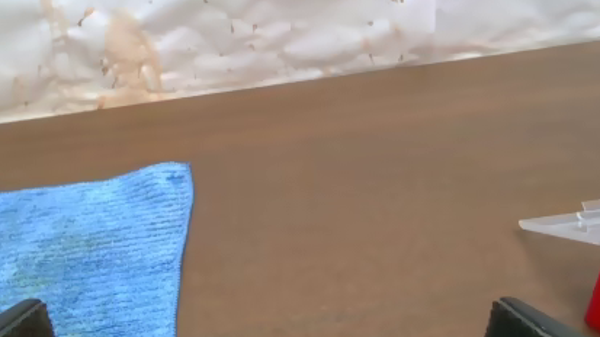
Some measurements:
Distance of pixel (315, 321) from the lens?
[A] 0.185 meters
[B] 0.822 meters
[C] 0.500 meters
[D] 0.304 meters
D
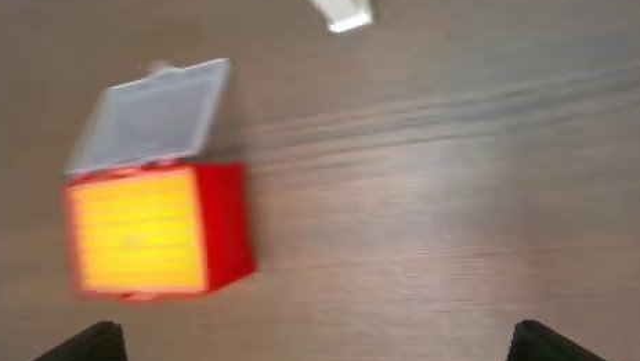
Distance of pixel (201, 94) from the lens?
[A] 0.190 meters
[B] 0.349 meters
B
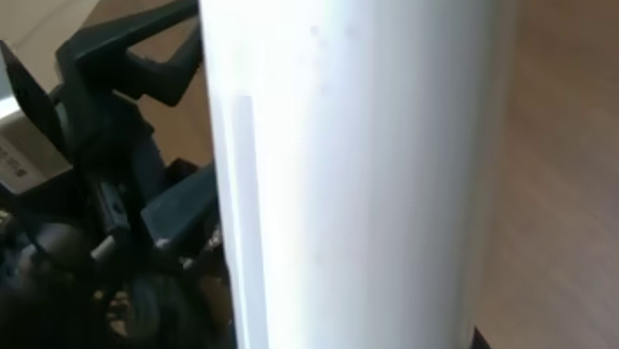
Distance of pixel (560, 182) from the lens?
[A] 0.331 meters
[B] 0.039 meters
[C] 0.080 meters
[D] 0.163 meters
A
